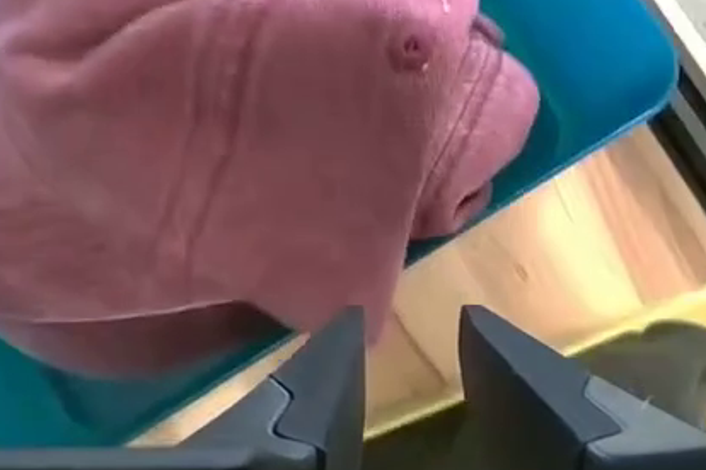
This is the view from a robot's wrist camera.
[request] Vertical offset of the maroon cap located at [195, 142] w.r.t. gripper axis, tool frame.
[reply] up 3.3 cm
[request] Along the approach axis only, how far from the fingertips to the maroon cap located at [195, 142]?
[reply] approximately 3.6 cm
[request] Lateral offset direction of the maroon cap located at [195, 142] relative to the TCP: left or right?
[reply] left
